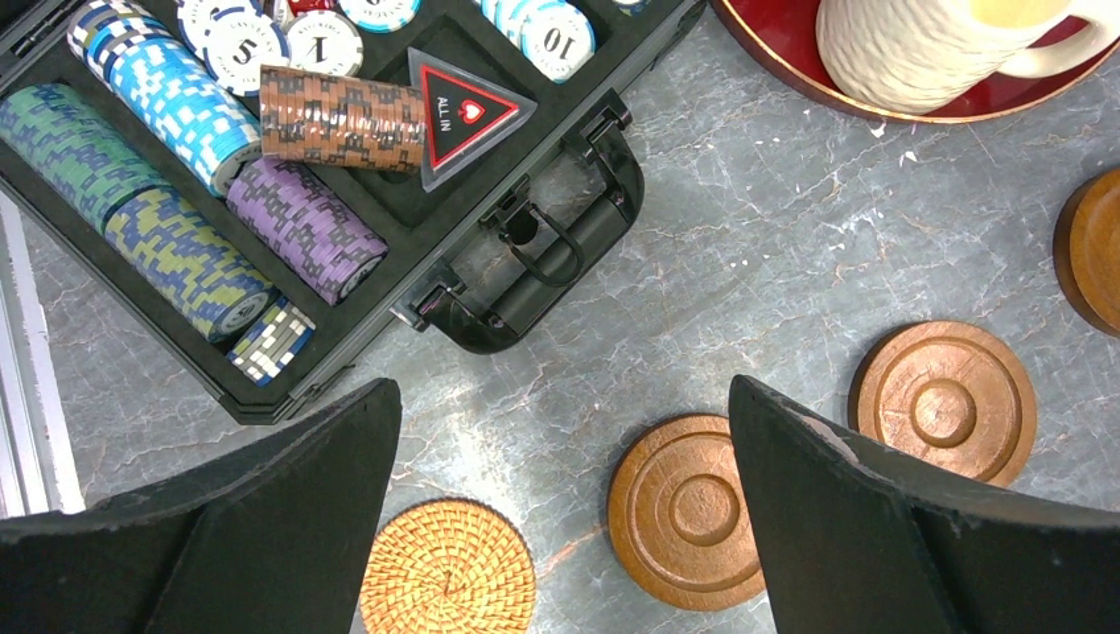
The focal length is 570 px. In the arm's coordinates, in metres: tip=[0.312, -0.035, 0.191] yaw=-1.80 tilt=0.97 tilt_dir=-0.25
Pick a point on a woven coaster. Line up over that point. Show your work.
Woven coaster: pixel (449, 584)
Spot straight below the gripper: (555, 378)
Error right in the picture ≈ -0.060 m
Error up in the picture ≈ -0.114 m
Picture right, in the arm's axes = (cos(yaw), sin(yaw)) = (cos(-1.80), sin(-1.80)) = (-0.227, -0.974)
Picture up, in the arm's axes = (-sin(yaw), cos(yaw)) = (0.974, -0.227)
Move = error right · picture right + error up · picture up = -0.060 · (-0.227, -0.974) + (-0.114) · (0.974, -0.227) = (-0.097, 0.084) m
Goal = tip + move = (0.312, -0.035) + (-0.097, 0.084) = (0.215, 0.049) m
Distance to move = √((-0.097)² + 0.084²) = 0.128 m
Lined up to begin with (within 0.02 m)? 0.128 ≥ 0.02, so no
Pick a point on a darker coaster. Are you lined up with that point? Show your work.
Darker coaster: pixel (1086, 234)
Spot straight below the gripper: (555, 378)
Error right in the picture ≈ 0.321 m
Error up in the picture ≈ 0.083 m
Picture right, in the arm's axes = (cos(yaw), sin(yaw)) = (cos(-1.80), sin(-1.80)) = (-0.227, -0.974)
Picture up, in the arm's axes = (-sin(yaw), cos(yaw)) = (0.974, -0.227)
Move = error right · picture right + error up · picture up = 0.321 · (-0.227, -0.974) + 0.083 · (0.974, -0.227) = (0.008, -0.331) m
Goal = tip + move = (0.312, -0.035) + (0.008, -0.331) = (0.320, -0.366) m
Distance to move = √(0.008² + (-0.331)²) = 0.331 m
Lined up (within 0.02 m)? 0.331 ≥ 0.02, so no
